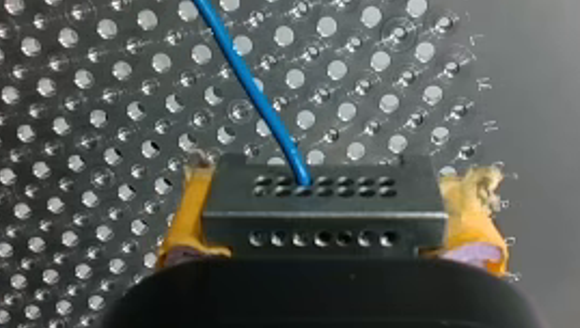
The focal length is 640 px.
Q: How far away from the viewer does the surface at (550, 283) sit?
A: 31.5 cm.
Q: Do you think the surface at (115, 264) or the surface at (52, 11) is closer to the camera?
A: The surface at (52, 11).
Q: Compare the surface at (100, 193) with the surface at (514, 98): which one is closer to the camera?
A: The surface at (514, 98).
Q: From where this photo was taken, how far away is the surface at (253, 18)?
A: 29.2 cm.
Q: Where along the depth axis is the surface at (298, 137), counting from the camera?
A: 30.9 cm.
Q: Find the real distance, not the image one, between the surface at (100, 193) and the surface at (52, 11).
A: 9.3 cm.
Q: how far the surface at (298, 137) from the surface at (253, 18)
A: 5.9 cm.
